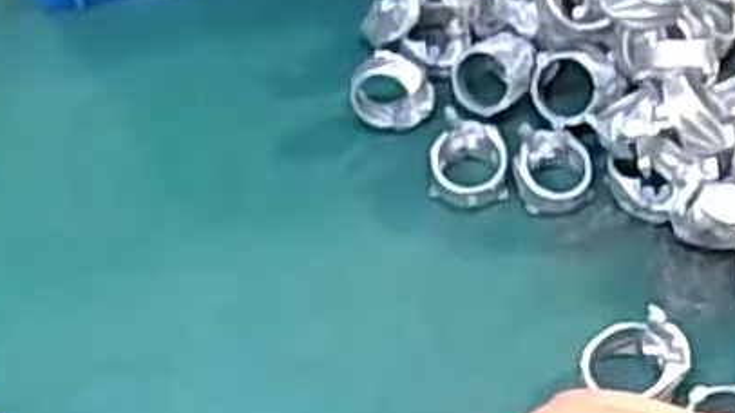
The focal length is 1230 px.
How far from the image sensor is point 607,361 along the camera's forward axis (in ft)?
1.112

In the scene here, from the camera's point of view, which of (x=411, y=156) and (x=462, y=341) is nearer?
(x=462, y=341)

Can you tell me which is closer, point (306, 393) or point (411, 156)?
point (306, 393)

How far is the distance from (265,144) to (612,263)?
12.3cm

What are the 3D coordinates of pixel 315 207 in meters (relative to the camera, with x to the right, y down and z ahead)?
(-0.016, 0.000, 0.391)

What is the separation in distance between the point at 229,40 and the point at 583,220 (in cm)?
15.0

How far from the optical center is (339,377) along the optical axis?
35.3 cm

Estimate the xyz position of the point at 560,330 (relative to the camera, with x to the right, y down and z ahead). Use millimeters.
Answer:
(55, 36, 350)

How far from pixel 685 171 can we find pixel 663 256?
0.026m

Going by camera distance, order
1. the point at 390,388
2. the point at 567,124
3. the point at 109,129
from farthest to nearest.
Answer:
1. the point at 109,129
2. the point at 567,124
3. the point at 390,388

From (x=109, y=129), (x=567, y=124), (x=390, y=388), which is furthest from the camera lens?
(x=109, y=129)

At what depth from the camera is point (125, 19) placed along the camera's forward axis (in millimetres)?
459

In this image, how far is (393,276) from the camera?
0.371m

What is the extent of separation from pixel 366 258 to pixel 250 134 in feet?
0.218

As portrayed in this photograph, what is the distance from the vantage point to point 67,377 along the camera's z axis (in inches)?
14.37

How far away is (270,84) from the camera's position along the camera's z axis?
42.7 cm

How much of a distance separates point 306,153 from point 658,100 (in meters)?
0.117

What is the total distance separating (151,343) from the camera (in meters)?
0.370

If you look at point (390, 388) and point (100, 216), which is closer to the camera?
point (390, 388)

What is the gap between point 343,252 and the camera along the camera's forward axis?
38.0 centimetres

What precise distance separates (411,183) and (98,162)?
108mm

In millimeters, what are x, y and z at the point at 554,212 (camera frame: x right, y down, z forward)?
(58, 2, 375)

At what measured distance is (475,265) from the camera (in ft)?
1.208
